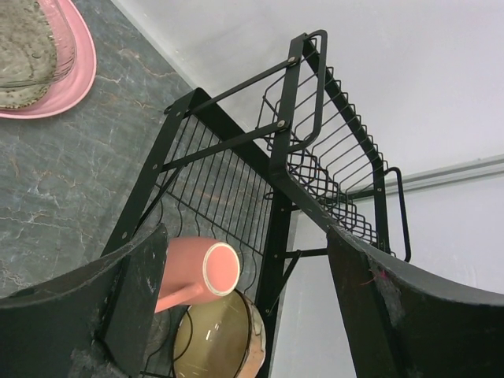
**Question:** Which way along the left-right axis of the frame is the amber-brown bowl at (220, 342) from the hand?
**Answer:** Left

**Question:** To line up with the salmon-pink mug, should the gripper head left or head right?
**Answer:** Left

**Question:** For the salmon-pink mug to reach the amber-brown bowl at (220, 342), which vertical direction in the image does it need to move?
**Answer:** Down

